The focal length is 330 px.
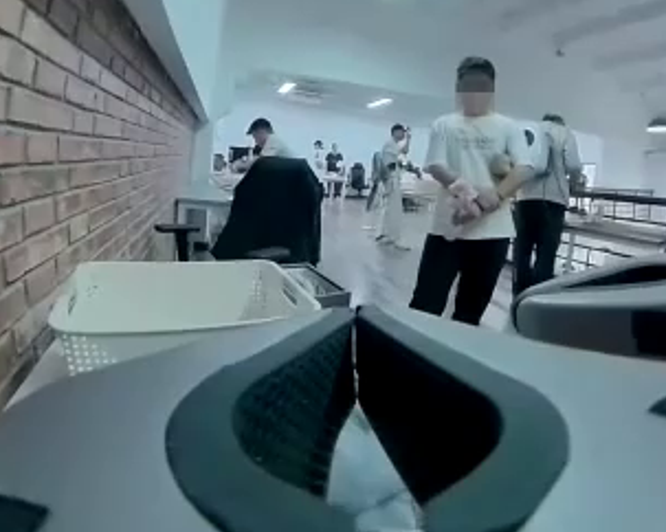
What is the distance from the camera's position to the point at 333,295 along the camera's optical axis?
0.679 metres

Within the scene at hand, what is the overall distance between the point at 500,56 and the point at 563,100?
1144 millimetres

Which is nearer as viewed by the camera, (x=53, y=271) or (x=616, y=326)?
(x=616, y=326)

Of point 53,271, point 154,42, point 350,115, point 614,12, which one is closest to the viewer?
point 53,271

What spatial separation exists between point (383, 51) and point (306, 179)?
2.661m

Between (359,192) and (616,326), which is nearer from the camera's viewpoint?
(616,326)

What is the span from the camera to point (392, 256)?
3729 mm

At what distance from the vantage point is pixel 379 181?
413.1 cm

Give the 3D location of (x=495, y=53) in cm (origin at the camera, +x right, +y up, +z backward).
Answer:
(212.1, 259.5, -332.1)

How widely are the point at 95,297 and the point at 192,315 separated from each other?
0.589 ft

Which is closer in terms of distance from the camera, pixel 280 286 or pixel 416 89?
pixel 280 286

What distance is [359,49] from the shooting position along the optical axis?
3.112 meters

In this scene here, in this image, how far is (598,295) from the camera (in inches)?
4.49

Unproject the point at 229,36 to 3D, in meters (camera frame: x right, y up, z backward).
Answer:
(-1.104, 2.232, -2.710)

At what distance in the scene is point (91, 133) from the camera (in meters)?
0.624

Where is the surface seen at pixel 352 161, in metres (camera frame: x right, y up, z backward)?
(0.281, 1.496, -4.624)

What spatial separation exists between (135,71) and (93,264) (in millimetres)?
683

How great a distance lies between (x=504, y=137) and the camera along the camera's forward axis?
4.235 ft

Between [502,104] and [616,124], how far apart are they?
229.5cm

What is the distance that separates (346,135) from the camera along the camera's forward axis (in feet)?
14.730

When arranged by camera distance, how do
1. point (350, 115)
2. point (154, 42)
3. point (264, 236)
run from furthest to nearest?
1. point (350, 115)
2. point (264, 236)
3. point (154, 42)

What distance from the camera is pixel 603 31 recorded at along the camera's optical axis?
8.481 ft

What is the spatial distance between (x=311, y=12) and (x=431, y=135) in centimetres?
250.4
